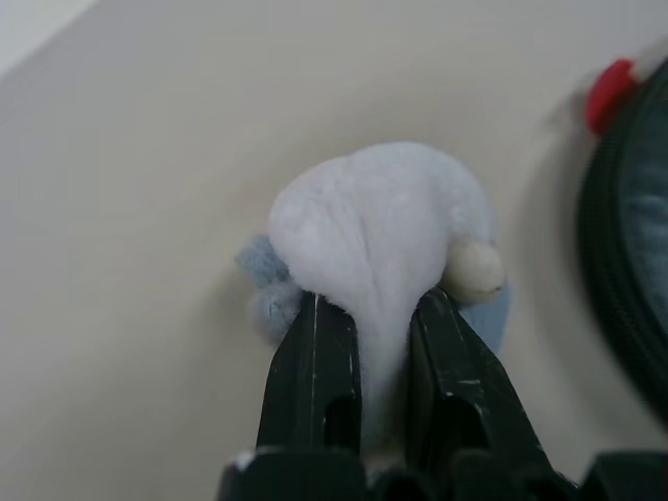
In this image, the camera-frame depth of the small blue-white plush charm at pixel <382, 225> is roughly 8.1 cm.
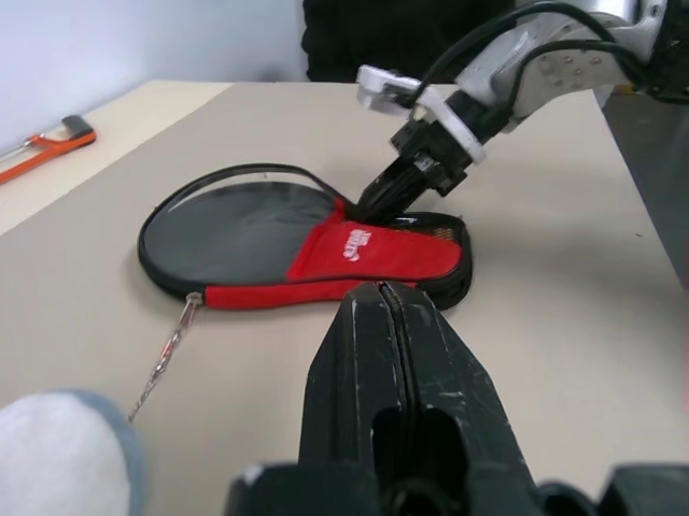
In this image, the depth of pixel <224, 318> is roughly 30.8 cm.
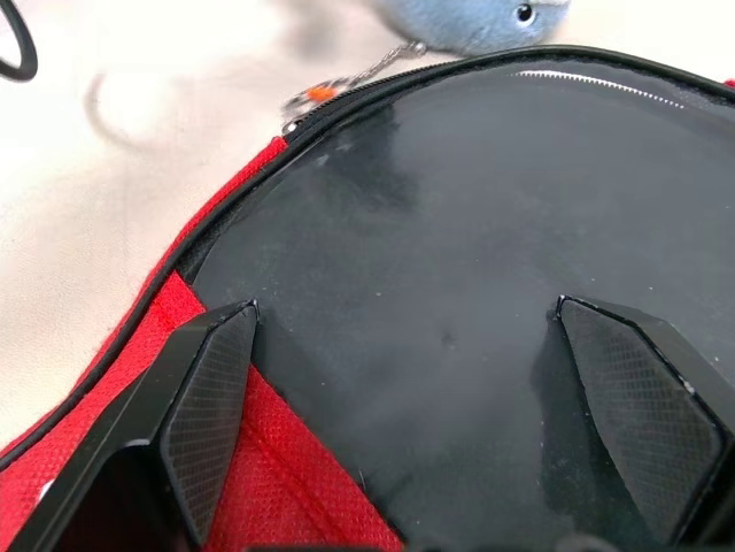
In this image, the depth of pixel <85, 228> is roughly 13.3 cm.
